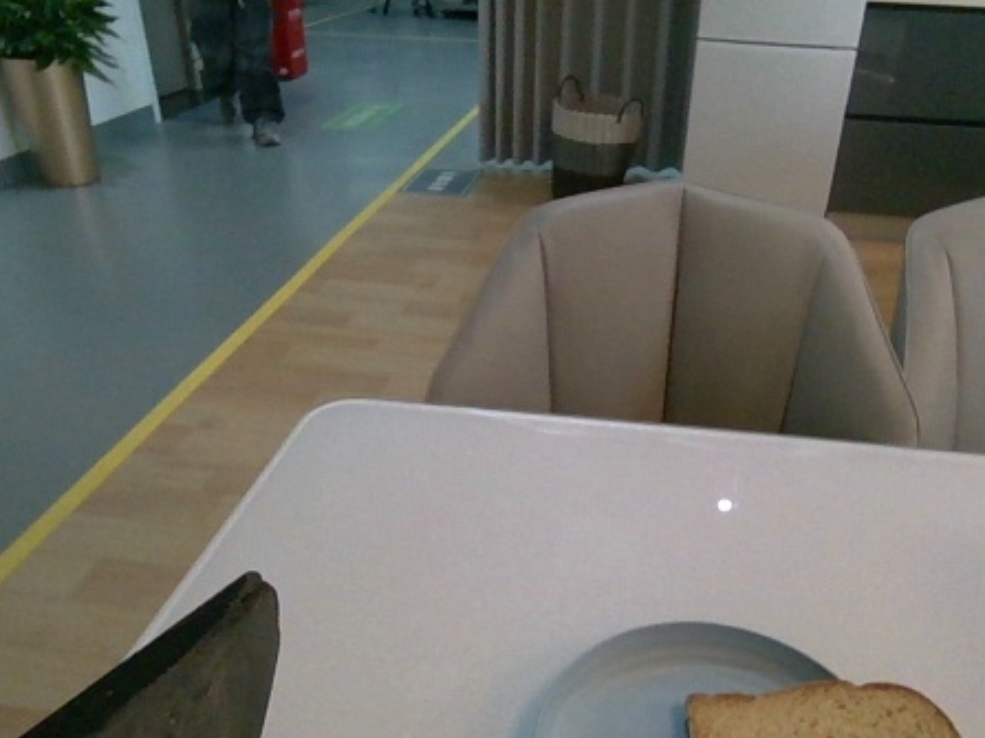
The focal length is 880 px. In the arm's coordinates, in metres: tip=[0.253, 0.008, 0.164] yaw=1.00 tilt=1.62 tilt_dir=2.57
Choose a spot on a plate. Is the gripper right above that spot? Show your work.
Plate: pixel (611, 725)
Where the gripper would land: below the picture
Offset right in the picture: about 0.035 m
Offset up in the picture: about 0.286 m
Picture right, in the arm's axes = (cos(yaw), sin(yaw)) = (cos(1.00), sin(1.00)) = (0.540, 0.841)
Picture up, in the arm's axes = (-sin(yaw), cos(yaw)) = (-0.841, 0.540)
Move = offset right * picture right + offset up * picture up = 0.035 * (0.540, 0.841) + 0.286 * (-0.841, 0.540) = (-0.222, 0.184) m
New position = tip + move = (0.253, 0.008) + (-0.222, 0.184) = (0.031, 0.192) m
Length of the move = sqrt((-0.222)^2 + 0.184^2) = 0.288 m
Lined up (within 0.02 m)? 0.288 >= 0.02, so no
